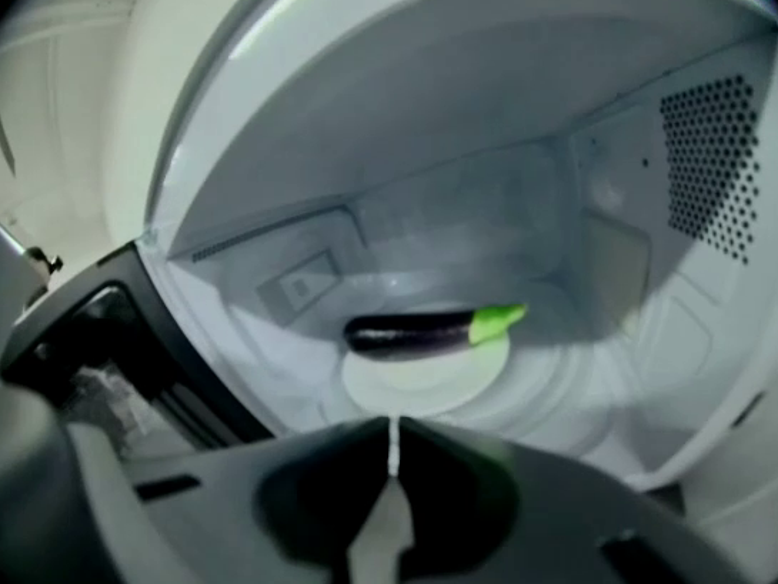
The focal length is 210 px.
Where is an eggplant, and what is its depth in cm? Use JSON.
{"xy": [403, 334], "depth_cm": 17.8}
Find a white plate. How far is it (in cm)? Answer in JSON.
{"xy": [431, 386], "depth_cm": 16.4}
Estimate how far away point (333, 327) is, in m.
0.27
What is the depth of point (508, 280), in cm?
26.5
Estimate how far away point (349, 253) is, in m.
0.31
